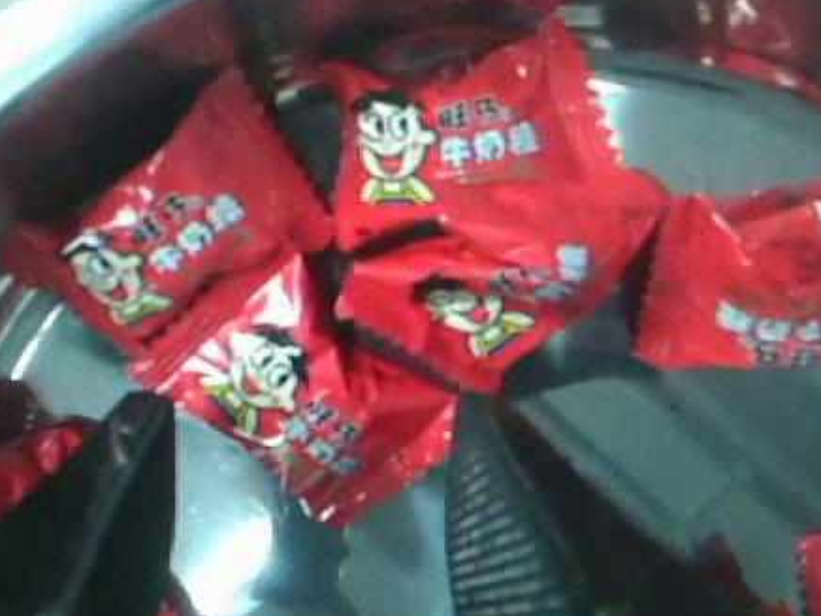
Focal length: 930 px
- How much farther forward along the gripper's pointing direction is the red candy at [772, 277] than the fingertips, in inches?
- 0.3 inches
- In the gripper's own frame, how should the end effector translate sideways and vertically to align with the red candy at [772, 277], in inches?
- Right 2.3 inches / up 0.9 inches
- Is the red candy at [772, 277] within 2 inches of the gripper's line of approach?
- No
